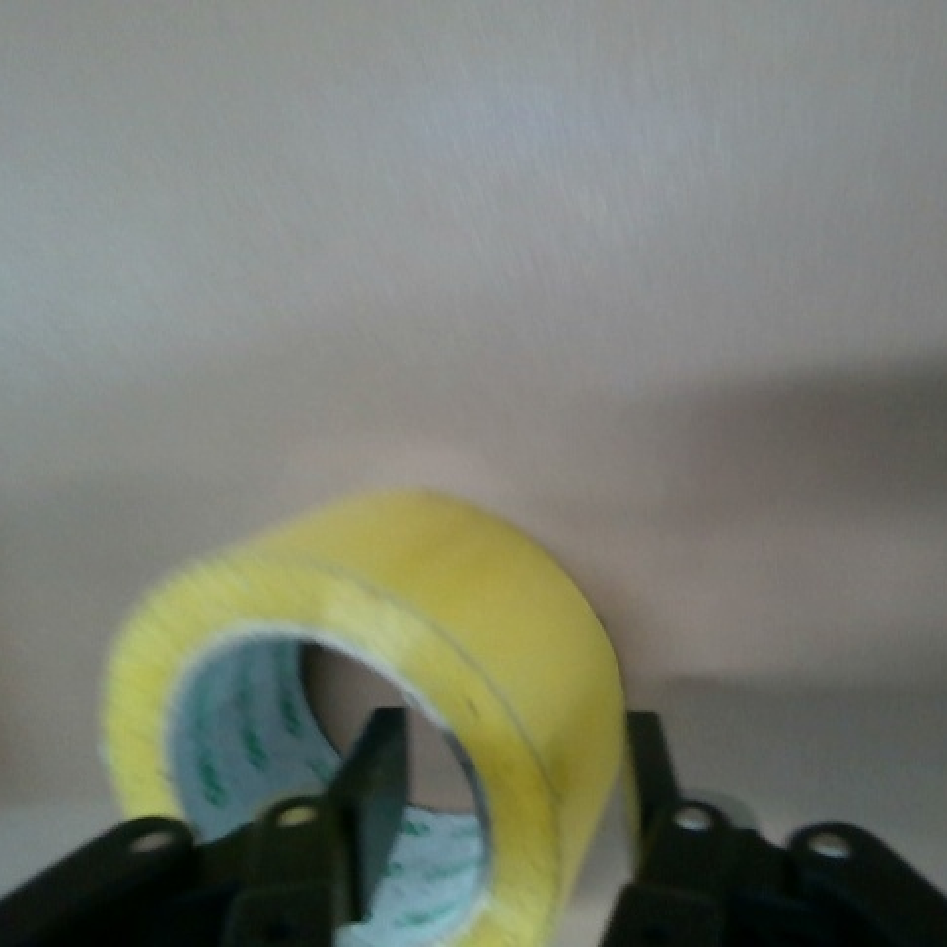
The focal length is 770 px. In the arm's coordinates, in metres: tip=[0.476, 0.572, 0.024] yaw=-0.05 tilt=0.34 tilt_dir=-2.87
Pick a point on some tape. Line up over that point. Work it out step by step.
Tape: at (421, 586)
Where the gripper would land: (518, 754)
Offset right in the image ≈ -0.013 m
Offset up in the image ≈ 0.041 m
Image right, in the arm's axes = (cos(yaw), sin(yaw)) = (cos(-0.05), sin(-0.05)) = (0.999, -0.050)
Image up, in the arm's axes = (-sin(yaw), cos(yaw)) = (0.050, 0.999)
Move = offset right * image right + offset up * image up = -0.013 * (0.999, -0.050) + 0.041 * (0.050, 0.999) = (-0.011, 0.042) m
Target = tip + move = (0.476, 0.572) + (-0.011, 0.042) = (0.465, 0.614) m
Distance to move = sqrt((-0.011)^2 + 0.042^2) = 0.043 m
Lined up before moving (within 0.02 m)? 0.043 >= 0.02, so no
